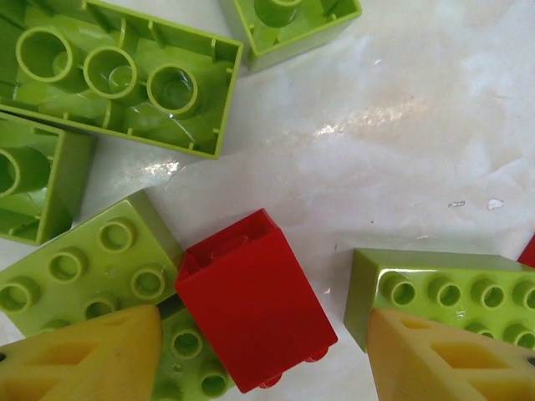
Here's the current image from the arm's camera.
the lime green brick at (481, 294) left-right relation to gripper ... Right
